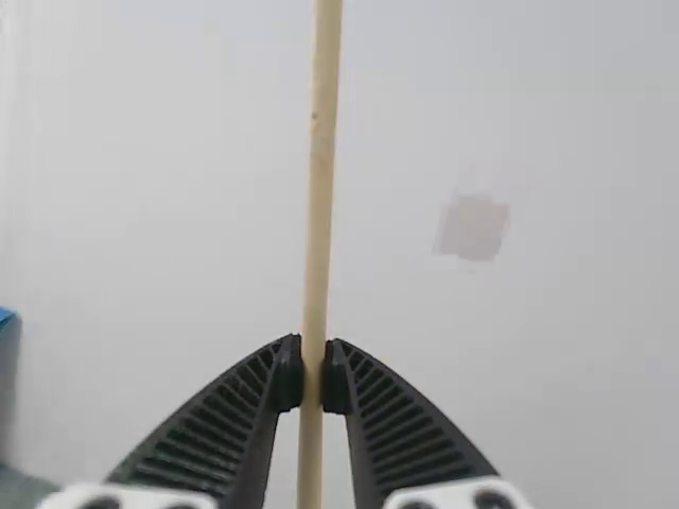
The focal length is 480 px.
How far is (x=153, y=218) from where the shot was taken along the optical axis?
0.525 m

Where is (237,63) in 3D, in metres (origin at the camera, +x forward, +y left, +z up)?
(0.481, 0.114, 0.193)

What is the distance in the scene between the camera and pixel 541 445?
448 millimetres

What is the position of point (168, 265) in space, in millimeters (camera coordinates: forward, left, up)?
(526, 201, -11)

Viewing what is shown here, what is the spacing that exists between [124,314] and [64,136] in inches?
8.38

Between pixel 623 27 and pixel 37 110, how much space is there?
0.605m

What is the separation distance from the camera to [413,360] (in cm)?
47.0

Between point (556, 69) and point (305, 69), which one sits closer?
point (556, 69)

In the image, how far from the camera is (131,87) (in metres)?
0.513

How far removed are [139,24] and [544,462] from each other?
23.49 inches

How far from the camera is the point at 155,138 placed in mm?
514

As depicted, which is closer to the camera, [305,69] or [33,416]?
[305,69]

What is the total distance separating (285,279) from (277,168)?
0.374 feet

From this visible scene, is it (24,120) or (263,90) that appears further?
(24,120)

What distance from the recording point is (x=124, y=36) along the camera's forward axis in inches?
20.06

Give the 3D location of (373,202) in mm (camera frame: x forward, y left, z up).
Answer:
(464, -22, 52)

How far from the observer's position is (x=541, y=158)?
1.394 ft

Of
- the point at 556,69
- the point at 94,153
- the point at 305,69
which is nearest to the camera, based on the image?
the point at 556,69

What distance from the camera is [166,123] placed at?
1.669 ft

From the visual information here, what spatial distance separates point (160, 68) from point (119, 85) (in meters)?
0.054

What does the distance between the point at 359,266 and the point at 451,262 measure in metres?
0.090

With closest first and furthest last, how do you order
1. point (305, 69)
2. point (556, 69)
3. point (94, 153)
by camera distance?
point (556, 69) < point (305, 69) < point (94, 153)

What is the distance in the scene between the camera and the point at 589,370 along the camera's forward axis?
433 millimetres
